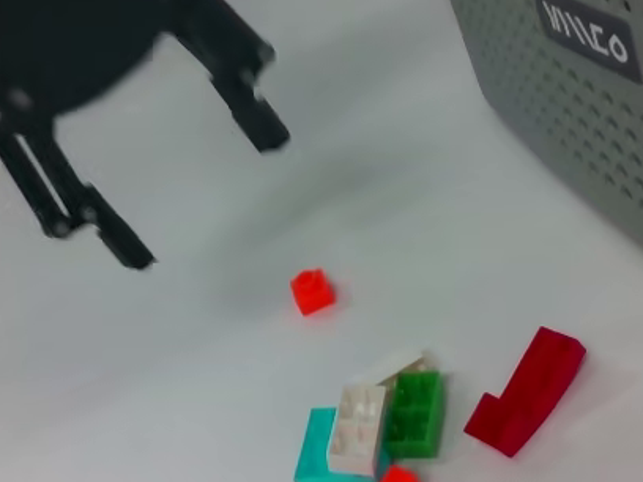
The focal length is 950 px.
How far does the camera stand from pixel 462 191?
43.4 cm

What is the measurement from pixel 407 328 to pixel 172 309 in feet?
0.41

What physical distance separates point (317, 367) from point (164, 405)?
71 mm

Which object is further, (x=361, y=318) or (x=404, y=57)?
(x=404, y=57)

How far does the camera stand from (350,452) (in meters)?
0.33

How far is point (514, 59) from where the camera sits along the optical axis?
379 mm

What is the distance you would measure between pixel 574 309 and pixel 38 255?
0.31m

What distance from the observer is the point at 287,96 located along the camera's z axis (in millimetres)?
555

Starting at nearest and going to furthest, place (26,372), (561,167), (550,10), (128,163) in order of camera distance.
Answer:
(550,10)
(561,167)
(26,372)
(128,163)

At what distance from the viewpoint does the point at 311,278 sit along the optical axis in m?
0.41

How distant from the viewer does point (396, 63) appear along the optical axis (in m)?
0.53

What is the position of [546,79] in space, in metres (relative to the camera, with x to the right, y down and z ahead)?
(0.082, -0.059, 0.358)

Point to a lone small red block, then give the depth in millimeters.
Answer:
[311,292], 410 millimeters

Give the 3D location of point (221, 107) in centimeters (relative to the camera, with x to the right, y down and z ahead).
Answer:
(-6.1, -8.1, 57.6)

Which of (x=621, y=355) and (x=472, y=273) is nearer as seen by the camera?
(x=621, y=355)

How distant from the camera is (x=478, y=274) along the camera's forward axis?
1.289ft

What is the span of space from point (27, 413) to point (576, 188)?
0.27 m

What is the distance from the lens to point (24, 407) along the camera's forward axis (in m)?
0.45
